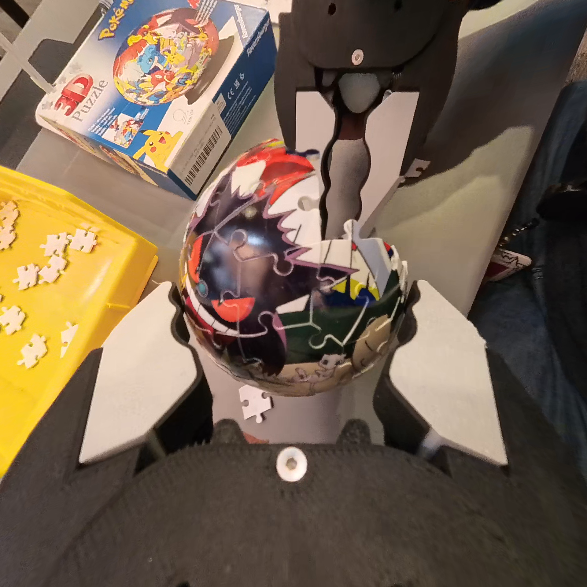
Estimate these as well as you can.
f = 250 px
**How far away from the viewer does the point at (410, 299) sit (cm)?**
I'd estimate 11.3 centimeters.

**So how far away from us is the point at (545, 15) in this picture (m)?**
Roughly 0.234 meters.

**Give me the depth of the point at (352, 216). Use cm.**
Maybe 23.3 centimeters.

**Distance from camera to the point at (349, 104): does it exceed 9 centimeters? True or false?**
True.

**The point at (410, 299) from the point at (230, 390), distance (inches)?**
Just about 7.0 inches.

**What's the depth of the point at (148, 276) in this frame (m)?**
Approximately 0.257 meters.

